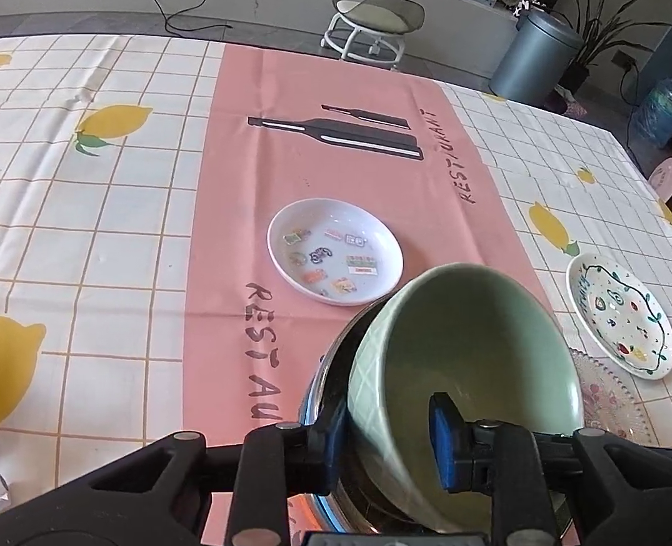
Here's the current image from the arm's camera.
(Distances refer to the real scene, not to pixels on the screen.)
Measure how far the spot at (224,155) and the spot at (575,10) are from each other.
Looks like 2200 millimetres.
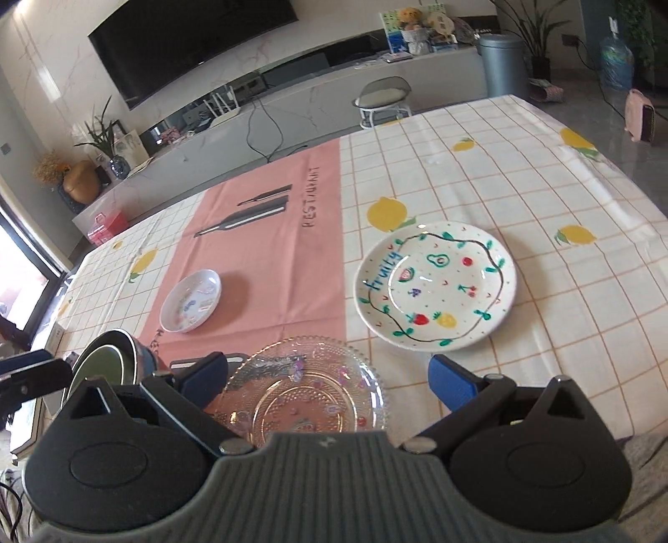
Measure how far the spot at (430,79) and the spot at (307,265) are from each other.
Looks like 1560 millimetres.
